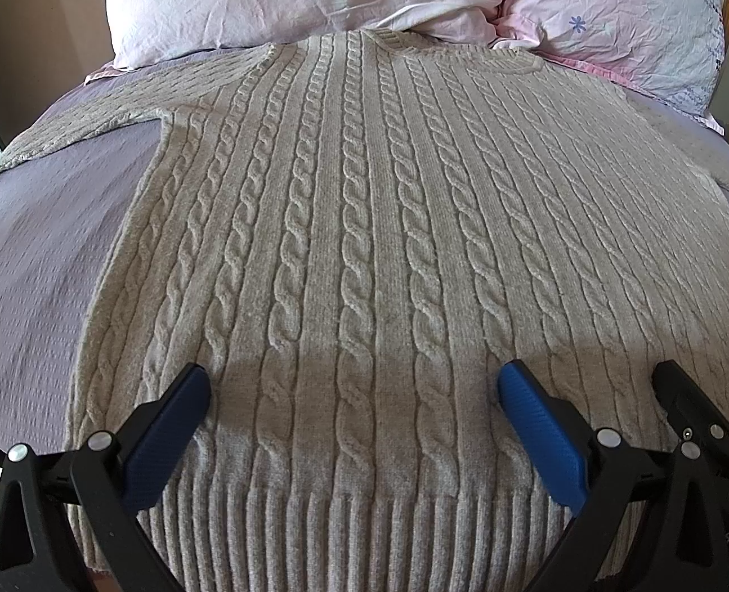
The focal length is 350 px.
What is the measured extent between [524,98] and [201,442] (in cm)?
31.4

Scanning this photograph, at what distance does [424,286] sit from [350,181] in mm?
67

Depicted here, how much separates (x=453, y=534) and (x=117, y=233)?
0.611 feet

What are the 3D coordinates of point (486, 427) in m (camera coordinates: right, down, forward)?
(0.039, 0.043, 0.100)

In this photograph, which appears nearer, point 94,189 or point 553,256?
point 553,256

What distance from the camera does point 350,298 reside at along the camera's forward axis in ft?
0.407

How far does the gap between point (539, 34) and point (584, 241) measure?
1.146 ft

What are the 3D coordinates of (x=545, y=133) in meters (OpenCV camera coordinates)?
(0.130, -0.113, 0.201)

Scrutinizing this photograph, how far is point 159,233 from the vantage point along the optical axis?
13.9 centimetres

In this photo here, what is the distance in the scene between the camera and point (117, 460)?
56mm

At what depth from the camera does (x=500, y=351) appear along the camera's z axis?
0.114m

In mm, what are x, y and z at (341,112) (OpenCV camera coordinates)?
(-15, -119, 201)

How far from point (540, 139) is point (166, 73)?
14.43 inches

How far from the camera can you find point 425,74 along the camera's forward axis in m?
0.244

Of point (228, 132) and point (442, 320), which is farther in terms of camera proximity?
point (228, 132)

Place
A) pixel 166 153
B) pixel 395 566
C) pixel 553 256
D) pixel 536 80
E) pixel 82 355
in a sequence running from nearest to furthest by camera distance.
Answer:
pixel 395 566
pixel 82 355
pixel 553 256
pixel 166 153
pixel 536 80

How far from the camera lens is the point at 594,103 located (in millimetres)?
247

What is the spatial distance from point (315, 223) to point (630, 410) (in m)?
0.153

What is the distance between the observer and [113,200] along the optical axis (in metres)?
0.164

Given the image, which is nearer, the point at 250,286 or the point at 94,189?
the point at 250,286

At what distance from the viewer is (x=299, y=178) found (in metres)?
0.162

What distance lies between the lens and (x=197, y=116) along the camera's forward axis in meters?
0.195

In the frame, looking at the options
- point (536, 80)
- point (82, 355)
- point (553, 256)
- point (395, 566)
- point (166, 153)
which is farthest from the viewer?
point (536, 80)
